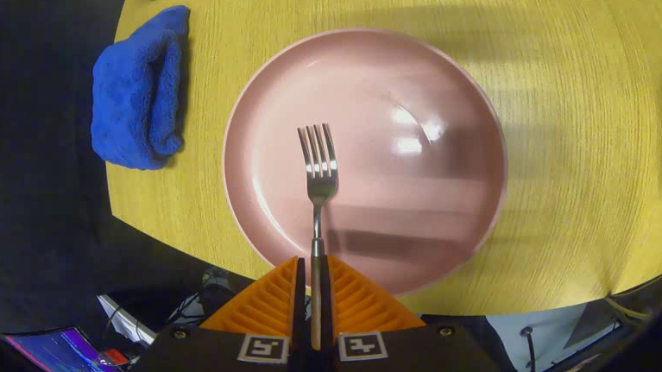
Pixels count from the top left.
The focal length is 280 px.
Measured from the camera, the pink plate at (x=445, y=208) is 17.2 cm away.
distance from the silver fork at (x=318, y=173) to the point at (x=294, y=287) is roughly 10.6 cm
Looking through the camera, the silver fork at (x=318, y=173) is about 20.4 cm away.
The camera is separated from the point at (x=294, y=287) by 11.7 cm.
Weighing the blue towel at (x=139, y=91) against the point at (x=436, y=151) for camera distance, the nearer is the point at (x=436, y=151).
